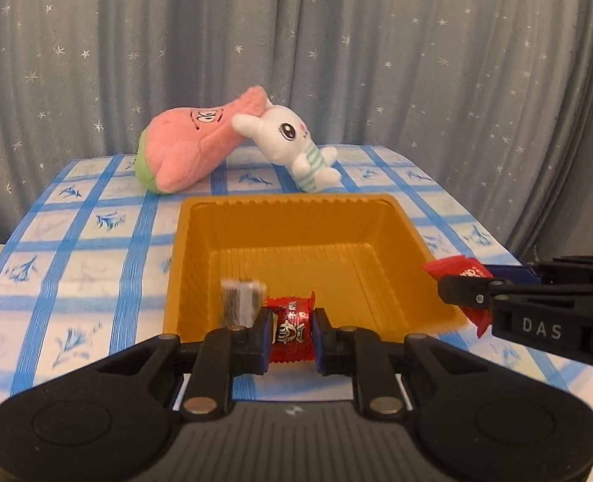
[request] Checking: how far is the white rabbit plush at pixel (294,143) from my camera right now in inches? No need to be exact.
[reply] Approximately 18in
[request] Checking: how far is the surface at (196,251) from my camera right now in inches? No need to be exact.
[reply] Approximately 13in
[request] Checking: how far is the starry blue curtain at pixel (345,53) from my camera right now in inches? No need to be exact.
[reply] Approximately 23in
